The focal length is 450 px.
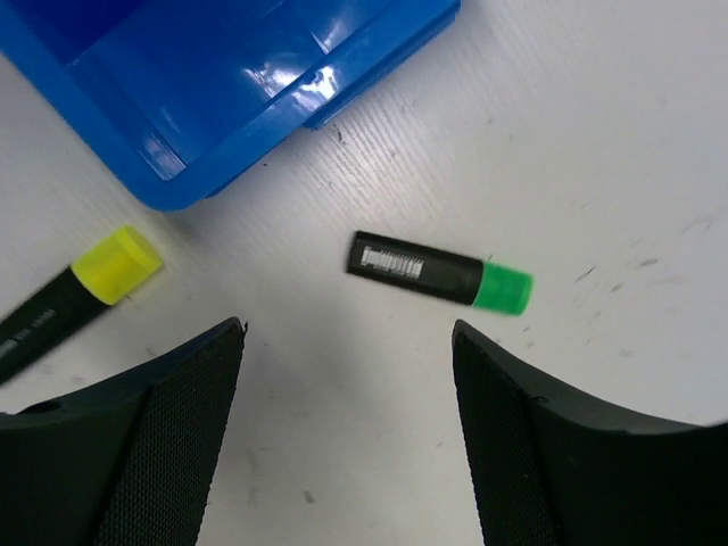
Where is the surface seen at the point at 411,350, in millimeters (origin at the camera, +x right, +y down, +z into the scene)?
(27, 42, 261)

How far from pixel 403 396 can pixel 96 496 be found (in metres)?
0.209

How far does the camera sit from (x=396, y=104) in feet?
0.770

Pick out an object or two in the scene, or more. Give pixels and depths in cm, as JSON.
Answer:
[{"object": "green-capped marker", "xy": [438, 271], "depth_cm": 24.0}, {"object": "yellow-capped marker", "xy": [80, 296], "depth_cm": 21.0}]

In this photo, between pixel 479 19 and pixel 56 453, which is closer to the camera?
pixel 56 453

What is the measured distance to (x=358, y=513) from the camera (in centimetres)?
27.5

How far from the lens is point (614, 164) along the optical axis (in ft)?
0.860

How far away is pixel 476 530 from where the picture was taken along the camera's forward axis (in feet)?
0.958

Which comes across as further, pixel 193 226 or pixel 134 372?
pixel 193 226

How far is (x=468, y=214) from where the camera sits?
0.252 metres

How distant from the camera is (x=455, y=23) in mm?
233

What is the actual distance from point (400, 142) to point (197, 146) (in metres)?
0.104

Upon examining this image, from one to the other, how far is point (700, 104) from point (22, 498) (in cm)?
34.9

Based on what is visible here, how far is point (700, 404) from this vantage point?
30.5 centimetres

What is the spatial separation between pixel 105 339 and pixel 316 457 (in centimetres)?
13.4

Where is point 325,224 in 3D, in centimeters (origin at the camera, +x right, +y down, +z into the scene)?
(-2.1, -3.0, 24.0)

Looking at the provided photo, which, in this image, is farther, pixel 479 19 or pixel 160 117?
pixel 479 19

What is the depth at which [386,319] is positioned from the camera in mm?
255
